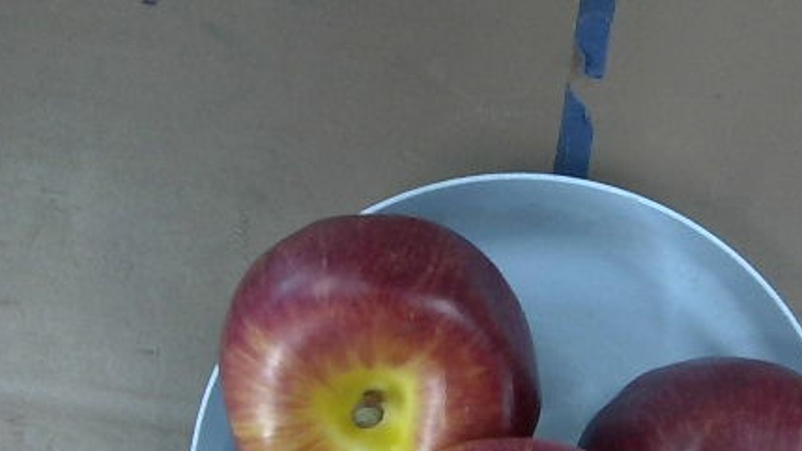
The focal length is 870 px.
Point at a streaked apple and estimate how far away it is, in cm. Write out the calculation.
Position in the image: (376, 343)
Endpoints: (238, 447), (500, 274)
Size in the image = √((500 − 238)² + (447 − 274)²) = 314 px
True size ≈ 6.8 cm
Distance from the camera = focal length × true size / size in the image = 870 × 6.8 / 314 = 18.8 cm
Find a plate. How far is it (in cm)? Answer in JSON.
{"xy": [627, 287], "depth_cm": 23.9}
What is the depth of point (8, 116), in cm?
24.7
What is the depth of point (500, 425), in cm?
18.4
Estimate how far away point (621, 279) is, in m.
0.239
